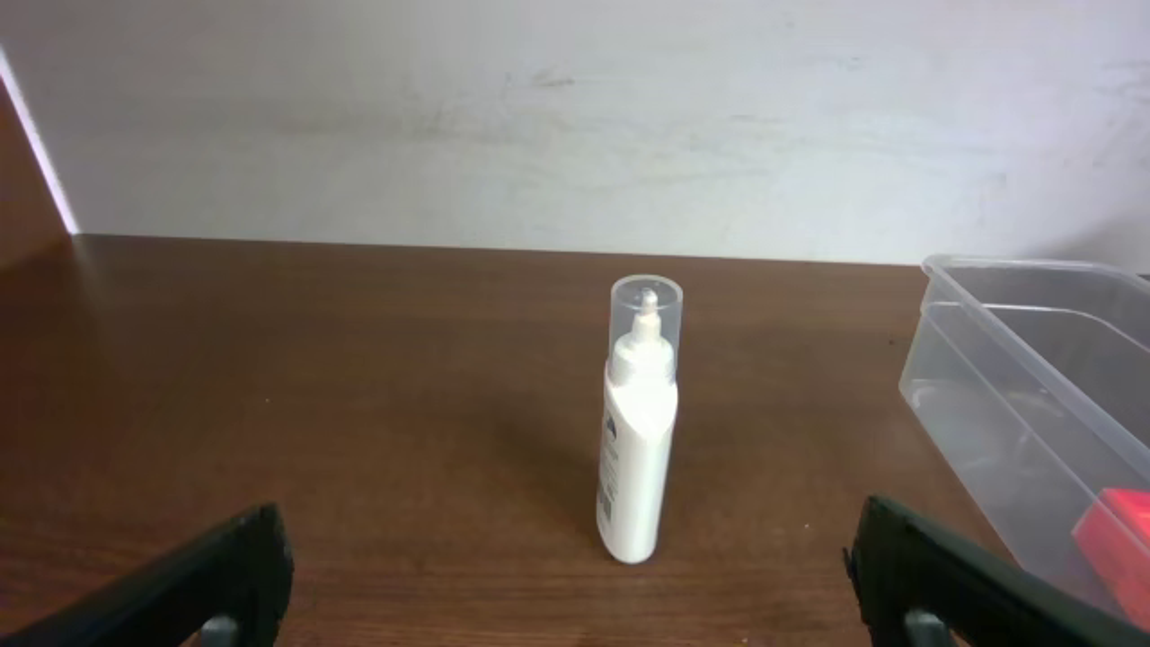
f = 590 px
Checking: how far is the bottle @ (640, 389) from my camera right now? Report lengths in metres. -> It's roughly 0.245m from the lens.
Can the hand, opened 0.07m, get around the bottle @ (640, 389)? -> Yes
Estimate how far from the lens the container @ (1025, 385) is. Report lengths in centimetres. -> That's 29.0cm.
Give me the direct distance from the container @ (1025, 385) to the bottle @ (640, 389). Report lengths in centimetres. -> Just about 20.4cm.
